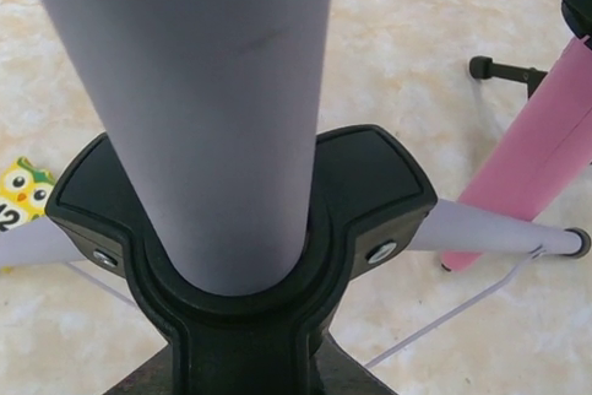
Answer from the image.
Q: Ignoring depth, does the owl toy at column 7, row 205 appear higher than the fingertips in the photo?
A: yes
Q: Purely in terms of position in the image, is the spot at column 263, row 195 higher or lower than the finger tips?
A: higher
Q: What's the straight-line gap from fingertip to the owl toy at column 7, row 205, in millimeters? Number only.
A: 262
